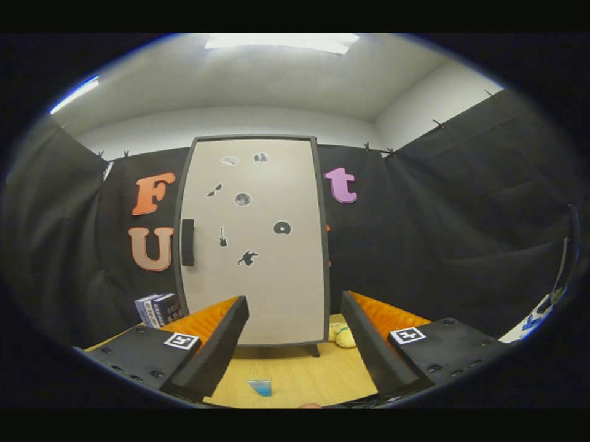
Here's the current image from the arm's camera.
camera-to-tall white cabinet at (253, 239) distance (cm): 49
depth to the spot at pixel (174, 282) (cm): 93
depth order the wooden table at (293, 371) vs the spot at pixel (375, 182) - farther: spot at pixel (375, 182)
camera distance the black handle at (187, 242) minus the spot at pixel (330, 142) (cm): -164
